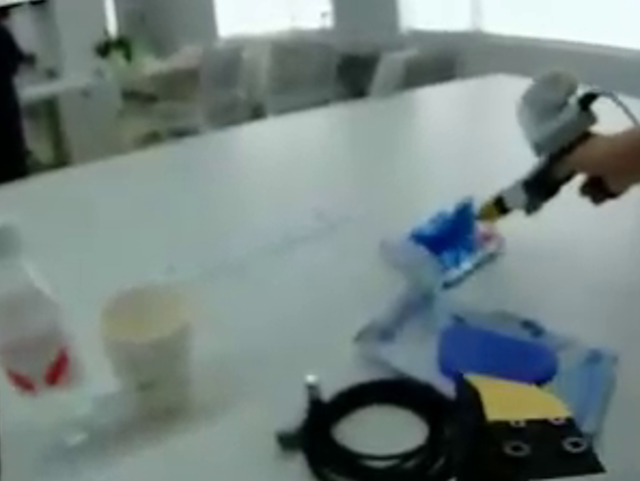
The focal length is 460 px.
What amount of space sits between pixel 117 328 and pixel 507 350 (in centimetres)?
30.3

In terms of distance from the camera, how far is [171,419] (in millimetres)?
312

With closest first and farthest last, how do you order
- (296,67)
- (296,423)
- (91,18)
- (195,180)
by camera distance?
(296,423) → (195,180) → (296,67) → (91,18)

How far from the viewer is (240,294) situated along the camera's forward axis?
1.529ft

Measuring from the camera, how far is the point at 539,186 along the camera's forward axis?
427mm

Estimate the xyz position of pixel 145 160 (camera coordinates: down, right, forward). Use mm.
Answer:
(-167, -367, 908)

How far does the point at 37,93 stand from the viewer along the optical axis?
2362mm

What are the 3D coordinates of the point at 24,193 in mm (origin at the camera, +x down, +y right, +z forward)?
(-85, -578, 765)

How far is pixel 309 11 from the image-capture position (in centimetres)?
333.6

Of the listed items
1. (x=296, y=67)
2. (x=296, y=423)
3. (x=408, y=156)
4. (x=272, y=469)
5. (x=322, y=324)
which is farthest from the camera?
(x=296, y=67)

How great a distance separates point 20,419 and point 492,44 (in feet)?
8.982

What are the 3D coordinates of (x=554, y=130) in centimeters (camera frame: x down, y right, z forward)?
(-9.6, 23.2, 39.3)

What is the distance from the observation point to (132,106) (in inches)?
122.80

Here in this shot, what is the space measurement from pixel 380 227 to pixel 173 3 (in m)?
5.232

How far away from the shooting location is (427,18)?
2.631m

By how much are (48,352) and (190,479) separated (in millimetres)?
124

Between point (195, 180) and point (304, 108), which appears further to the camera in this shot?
point (304, 108)

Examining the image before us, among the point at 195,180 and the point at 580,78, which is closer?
the point at 195,180

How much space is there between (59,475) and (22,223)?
1.724ft

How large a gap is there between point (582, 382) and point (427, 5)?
282.5 centimetres

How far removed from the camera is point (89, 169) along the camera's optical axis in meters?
0.879

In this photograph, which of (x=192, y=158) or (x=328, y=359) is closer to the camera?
(x=328, y=359)

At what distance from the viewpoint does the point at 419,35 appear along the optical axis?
2699mm
